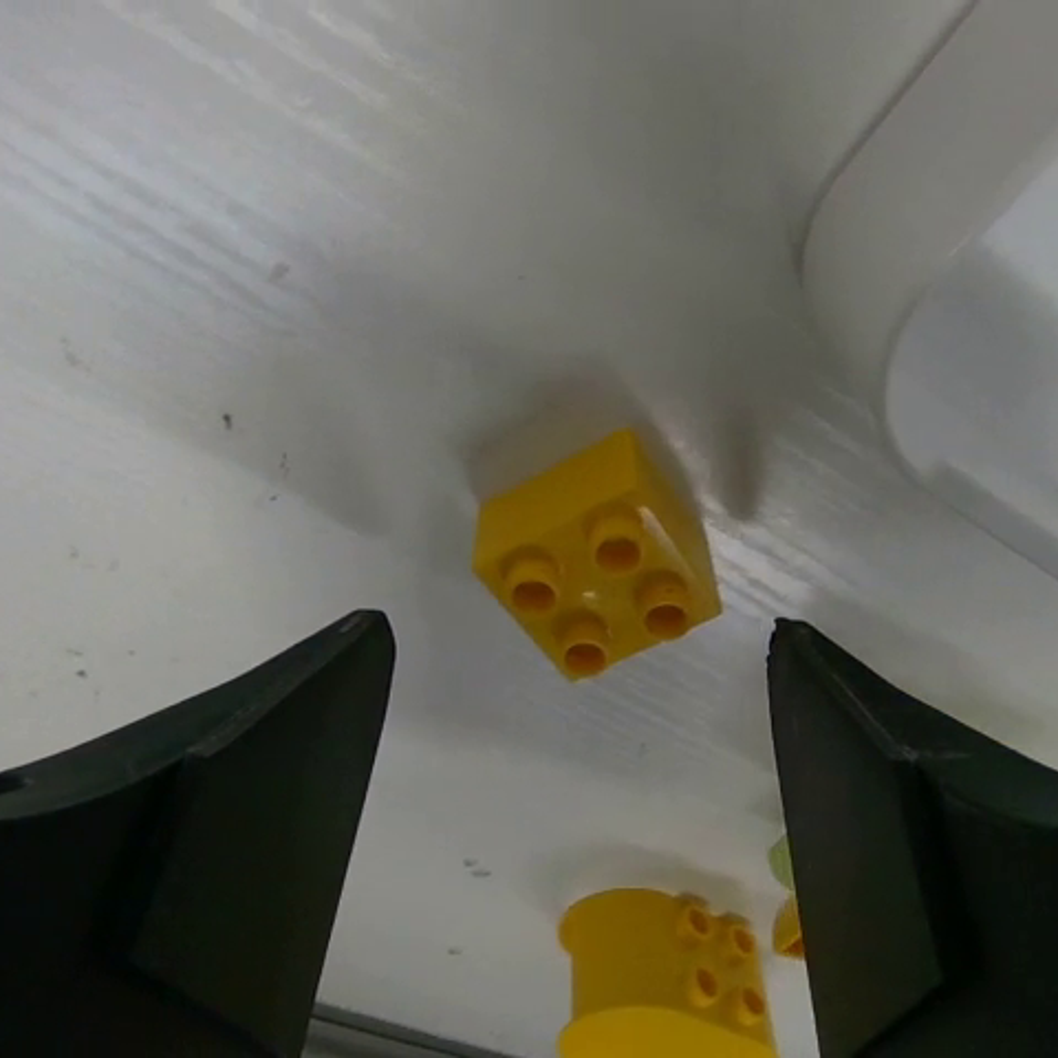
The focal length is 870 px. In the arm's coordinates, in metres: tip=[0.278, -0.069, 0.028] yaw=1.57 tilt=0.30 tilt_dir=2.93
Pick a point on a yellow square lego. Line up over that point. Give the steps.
Yellow square lego: pixel (596, 552)
Where the gripper would land: (568, 633)
Gap right in the image: about 0.005 m
Gap up in the image: about 0.017 m
Image right, in the arm's axes = (cos(yaw), sin(yaw)) = (cos(1.57), sin(1.57)) = (0.001, 1.000)
Image up, in the arm's axes = (-sin(yaw), cos(yaw)) = (-1.000, 0.001)
Move = gap right * image right + gap up * image up = 0.005 * (0.001, 1.000) + 0.017 * (-1.000, 0.001) = (-0.017, 0.005) m
New position = tip + move = (0.278, -0.069) + (-0.017, 0.005) = (0.261, -0.064) m
Distance to move = sqrt((-0.017)^2 + 0.005^2) = 0.018 m
Already lined up (within 0.02 m)? 0.018 < 0.02, so yes
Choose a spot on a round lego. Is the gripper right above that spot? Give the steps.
Round lego: pixel (660, 970)
Where the gripper would land: (568, 633)
Gap right in the image: about 0.021 m
Gap up in the image: about -0.110 m
Image right, in the arm's axes = (cos(yaw), sin(yaw)) = (cos(1.57), sin(1.57)) = (0.001, 1.000)
Image up, in the arm's axes = (-sin(yaw), cos(yaw)) = (-1.000, 0.001)
Move = gap right * image right + gap up * image up = 0.021 * (0.001, 1.000) + (-0.110) * (-1.000, 0.001) = (0.110, 0.021) m
New position = tip + move = (0.278, -0.069) + (0.110, 0.021) = (0.388, -0.048) m
Distance to move = sqrt(0.110^2 + 0.021^2) = 0.112 m
Lined up (within 0.02 m)? 0.112 >= 0.02, so no
